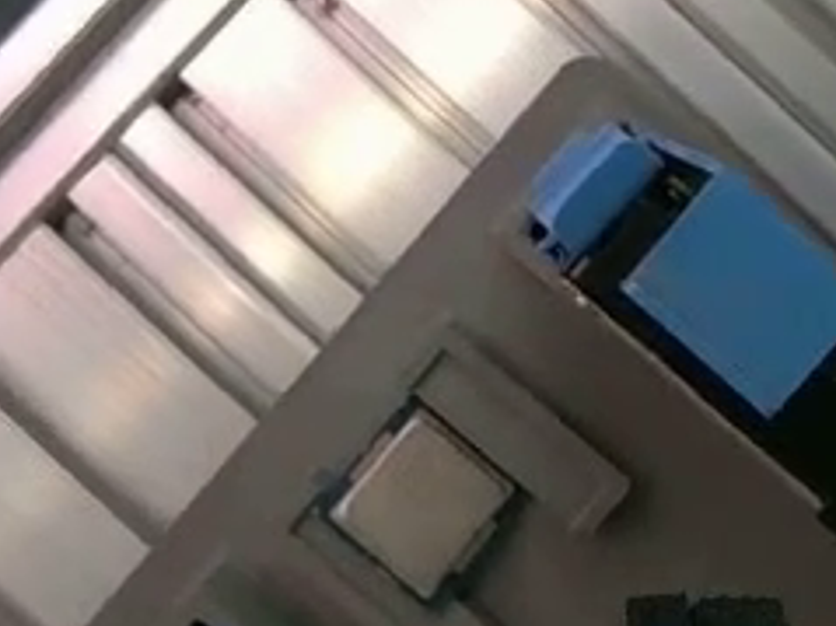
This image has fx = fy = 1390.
**Question:** Can you tell how far the blue block at column 743, row 288 is from the camera?
(A) 0.063 meters
(B) 0.180 meters
(C) 0.037 meters
(D) 0.107 meters
**Answer:** B

**Question:** How wide must the gripper open to fit around the blue block at column 743, row 288?
**Answer:** 0.026 meters

